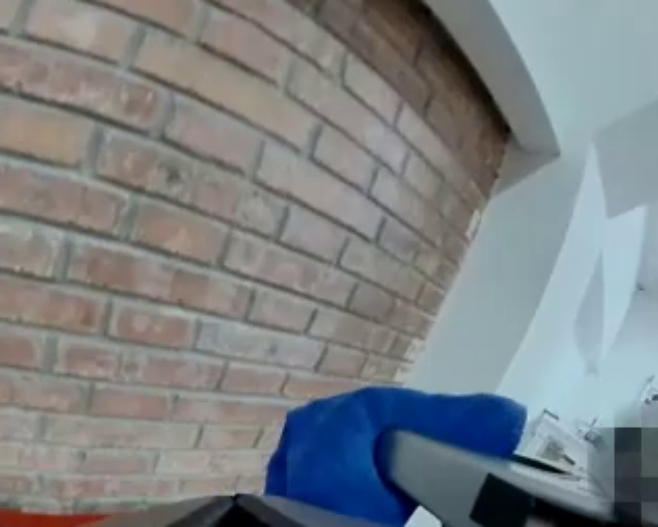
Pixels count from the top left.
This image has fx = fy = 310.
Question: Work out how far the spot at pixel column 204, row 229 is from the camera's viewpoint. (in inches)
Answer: ~14 inches

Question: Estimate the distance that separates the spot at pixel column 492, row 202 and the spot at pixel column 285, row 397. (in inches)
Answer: ~25 inches

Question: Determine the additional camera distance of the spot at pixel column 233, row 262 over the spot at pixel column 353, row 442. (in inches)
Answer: ~11 inches

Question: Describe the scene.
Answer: A brick wall fills much of the view, with white walls and a curved white edge to the right. A soft, bright item sits by the gripper at the bottom, and some cluttered things are visible at the lower right.

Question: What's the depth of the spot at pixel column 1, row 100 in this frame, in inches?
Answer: ~8 inches

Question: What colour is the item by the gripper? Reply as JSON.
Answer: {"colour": "blue"}

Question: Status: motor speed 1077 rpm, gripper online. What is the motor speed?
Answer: The motor speed is 1077 rpm.

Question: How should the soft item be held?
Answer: Pinch a fold gently but firmly.

